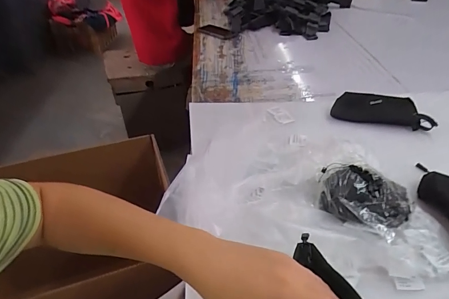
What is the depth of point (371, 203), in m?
0.552
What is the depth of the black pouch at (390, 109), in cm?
82.8
